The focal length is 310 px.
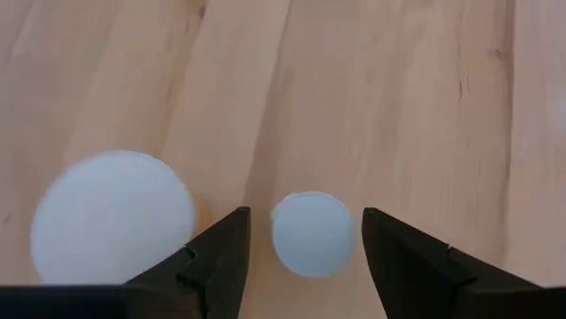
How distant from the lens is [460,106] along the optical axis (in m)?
0.177

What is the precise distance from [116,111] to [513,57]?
0.228 m

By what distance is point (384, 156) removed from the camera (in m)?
0.167

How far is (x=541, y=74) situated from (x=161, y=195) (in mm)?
220

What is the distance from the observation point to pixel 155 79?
16.8 centimetres

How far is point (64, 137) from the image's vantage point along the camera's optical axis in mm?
157

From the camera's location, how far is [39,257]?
0.273 ft

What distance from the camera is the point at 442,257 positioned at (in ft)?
0.227

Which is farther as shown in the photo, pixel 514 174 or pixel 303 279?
pixel 514 174

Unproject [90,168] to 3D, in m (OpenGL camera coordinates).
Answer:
(-0.056, -0.003, -0.091)

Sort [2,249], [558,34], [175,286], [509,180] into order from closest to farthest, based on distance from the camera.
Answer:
[175,286] < [2,249] < [509,180] < [558,34]

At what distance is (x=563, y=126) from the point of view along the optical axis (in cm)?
17.9

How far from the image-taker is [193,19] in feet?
0.584

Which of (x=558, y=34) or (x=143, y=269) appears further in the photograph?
(x=558, y=34)

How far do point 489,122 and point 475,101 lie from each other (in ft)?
0.047

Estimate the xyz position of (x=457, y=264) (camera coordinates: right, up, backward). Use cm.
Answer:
(3.7, -2.2, -6.6)

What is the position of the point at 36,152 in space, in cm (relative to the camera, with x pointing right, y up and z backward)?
(-12.2, 0.3, -15.4)

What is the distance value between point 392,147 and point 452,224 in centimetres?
5.0

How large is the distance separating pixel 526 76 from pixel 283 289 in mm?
185

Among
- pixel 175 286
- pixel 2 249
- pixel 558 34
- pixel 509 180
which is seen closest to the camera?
pixel 175 286

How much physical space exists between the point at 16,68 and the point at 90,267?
14.1 cm

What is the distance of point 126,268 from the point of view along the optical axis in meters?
0.085
